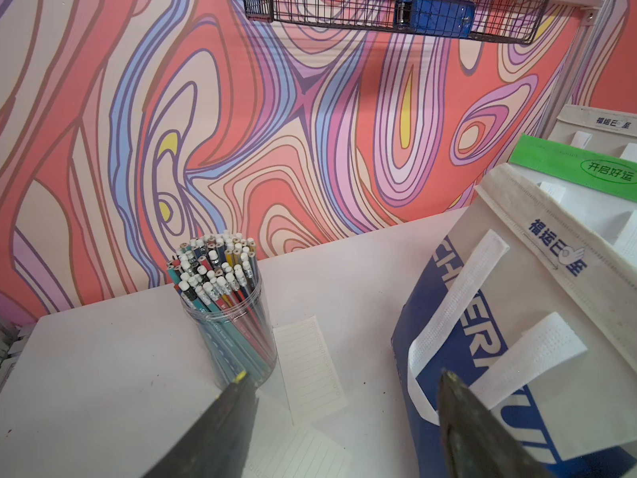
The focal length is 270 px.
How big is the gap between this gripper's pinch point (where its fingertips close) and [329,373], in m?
0.306

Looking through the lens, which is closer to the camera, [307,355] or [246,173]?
[307,355]

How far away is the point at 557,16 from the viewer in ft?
1.760

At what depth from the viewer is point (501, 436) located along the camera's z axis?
0.204ft

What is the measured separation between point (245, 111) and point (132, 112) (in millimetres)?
149

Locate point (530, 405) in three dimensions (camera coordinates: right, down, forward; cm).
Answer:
(13.8, 10.1, 16.2)

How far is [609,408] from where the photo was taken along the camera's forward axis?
0.130m

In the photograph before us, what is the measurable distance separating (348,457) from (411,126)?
1.809 feet

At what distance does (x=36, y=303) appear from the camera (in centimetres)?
46.2

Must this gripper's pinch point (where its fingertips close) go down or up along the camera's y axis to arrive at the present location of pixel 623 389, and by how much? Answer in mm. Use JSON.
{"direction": "down", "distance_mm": 26}

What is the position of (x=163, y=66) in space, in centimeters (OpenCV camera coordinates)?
(-20.5, -21.6, 37.6)

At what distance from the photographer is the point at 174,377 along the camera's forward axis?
383 millimetres

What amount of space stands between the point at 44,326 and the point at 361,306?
1.638ft

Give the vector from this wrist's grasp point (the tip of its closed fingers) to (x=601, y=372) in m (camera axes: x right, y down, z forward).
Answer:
(0.151, 0.022, 0.042)

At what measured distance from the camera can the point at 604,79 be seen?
556mm

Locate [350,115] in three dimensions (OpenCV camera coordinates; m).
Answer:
(0.064, -0.221, 0.505)

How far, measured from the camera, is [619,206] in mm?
253

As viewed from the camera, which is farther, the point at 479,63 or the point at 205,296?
the point at 479,63

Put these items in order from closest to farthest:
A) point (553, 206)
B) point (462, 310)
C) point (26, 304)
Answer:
point (553, 206) → point (462, 310) → point (26, 304)

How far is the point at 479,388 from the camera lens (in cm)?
19.5

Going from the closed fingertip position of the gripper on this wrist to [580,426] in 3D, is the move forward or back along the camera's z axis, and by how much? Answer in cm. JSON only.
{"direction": "forward", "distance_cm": 4.2}

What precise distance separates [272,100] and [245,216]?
0.654 ft

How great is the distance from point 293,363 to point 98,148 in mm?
386

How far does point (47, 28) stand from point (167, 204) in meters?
0.223

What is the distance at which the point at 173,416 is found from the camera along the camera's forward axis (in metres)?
0.346

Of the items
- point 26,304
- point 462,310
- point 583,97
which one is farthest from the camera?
point 583,97

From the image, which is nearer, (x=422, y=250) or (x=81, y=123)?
(x=81, y=123)
